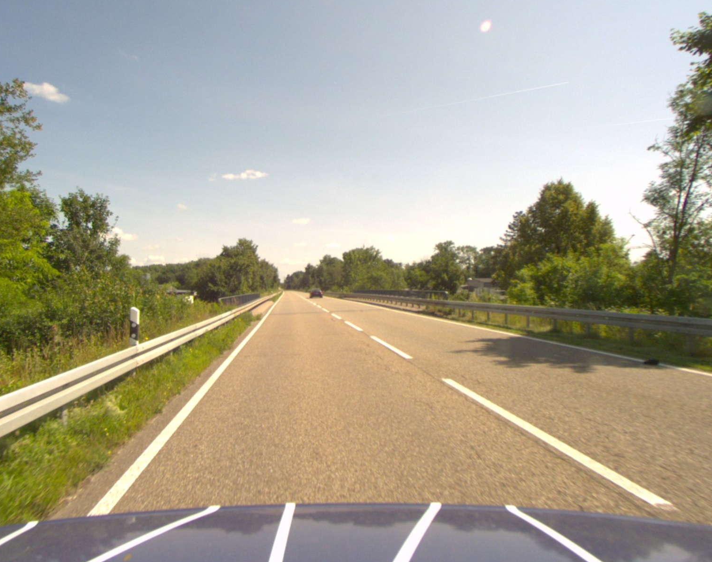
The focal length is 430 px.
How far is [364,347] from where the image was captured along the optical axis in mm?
11783

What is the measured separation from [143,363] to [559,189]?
110 ft

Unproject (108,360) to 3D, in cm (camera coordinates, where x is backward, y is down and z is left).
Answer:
(-934, 189, 590)

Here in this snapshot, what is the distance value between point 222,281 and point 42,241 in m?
36.7

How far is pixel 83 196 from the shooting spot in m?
20.5

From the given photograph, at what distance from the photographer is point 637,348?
1020cm

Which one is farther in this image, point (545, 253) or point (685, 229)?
point (545, 253)

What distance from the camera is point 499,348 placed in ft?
37.6

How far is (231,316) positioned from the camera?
1591 centimetres

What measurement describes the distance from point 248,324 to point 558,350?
11619mm

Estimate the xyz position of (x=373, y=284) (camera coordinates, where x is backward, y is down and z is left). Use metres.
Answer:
(-63.30, 0.51, -1.94)

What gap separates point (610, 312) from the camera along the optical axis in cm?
1858

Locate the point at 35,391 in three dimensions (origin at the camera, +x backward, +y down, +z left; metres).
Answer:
(-6.69, 1.94, 5.63)

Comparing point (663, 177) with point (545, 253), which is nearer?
point (663, 177)

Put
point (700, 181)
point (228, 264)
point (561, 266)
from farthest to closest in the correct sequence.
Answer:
point (228, 264)
point (561, 266)
point (700, 181)

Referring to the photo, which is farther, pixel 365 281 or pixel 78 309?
pixel 365 281

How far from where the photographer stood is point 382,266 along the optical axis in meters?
72.0

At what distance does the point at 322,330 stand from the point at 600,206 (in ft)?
79.8

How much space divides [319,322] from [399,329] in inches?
199

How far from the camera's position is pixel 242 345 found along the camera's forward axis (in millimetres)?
12306

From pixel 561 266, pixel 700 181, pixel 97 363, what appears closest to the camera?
pixel 97 363

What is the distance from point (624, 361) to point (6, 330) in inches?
567

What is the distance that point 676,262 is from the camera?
2004cm
